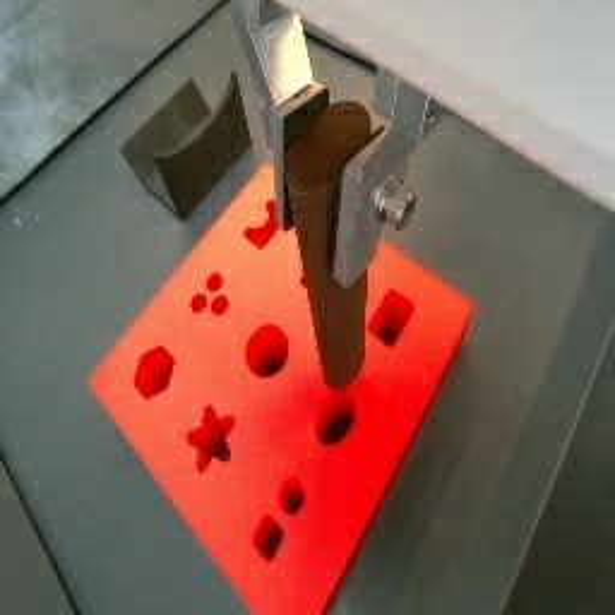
the spot at (x=448, y=419) depth estimate	0.311 meters.
the block at (x=181, y=397) depth estimate	0.296 meters.
the spot at (x=267, y=159) depth estimate	0.461 meters.
the spot at (x=587, y=592) depth estimate	0.210 meters.
the spot at (x=27, y=243) depth estimate	0.460 meters.
the spot at (x=61, y=363) depth estimate	0.383 meters.
distance from camera to the spot at (x=311, y=424)	0.274 meters.
